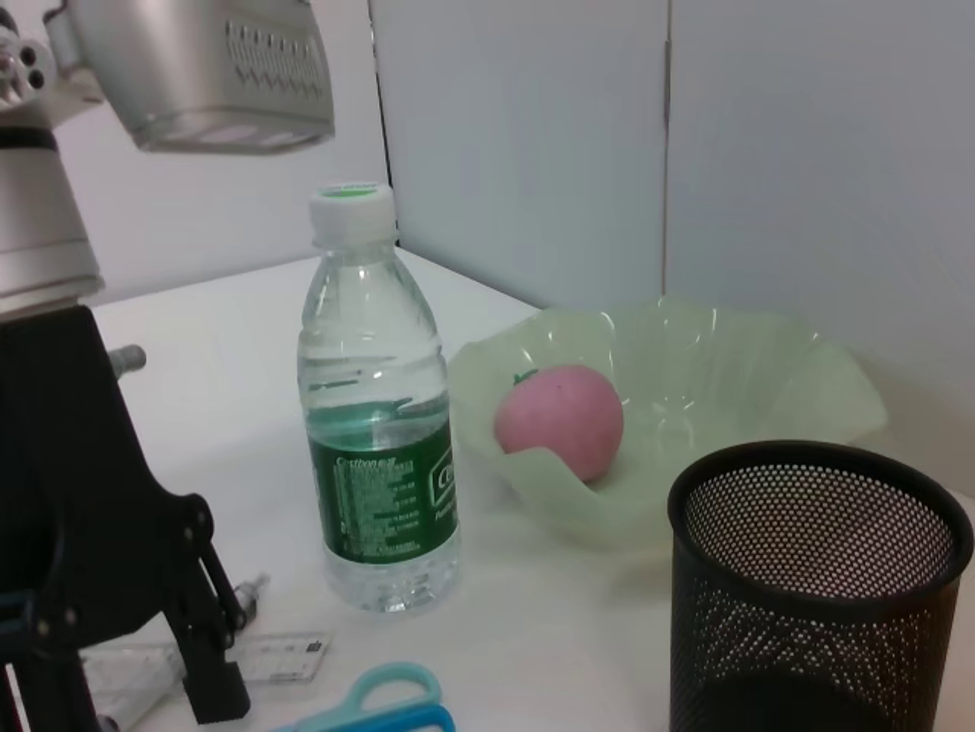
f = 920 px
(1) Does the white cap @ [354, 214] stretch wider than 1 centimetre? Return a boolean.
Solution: True
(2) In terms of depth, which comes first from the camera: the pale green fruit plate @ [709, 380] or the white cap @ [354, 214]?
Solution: The white cap
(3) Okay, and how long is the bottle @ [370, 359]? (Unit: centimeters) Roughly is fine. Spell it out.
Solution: Eighteen centimetres
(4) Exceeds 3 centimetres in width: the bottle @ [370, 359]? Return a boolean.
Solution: True
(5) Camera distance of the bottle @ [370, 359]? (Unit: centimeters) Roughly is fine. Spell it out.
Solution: Thirty-five centimetres
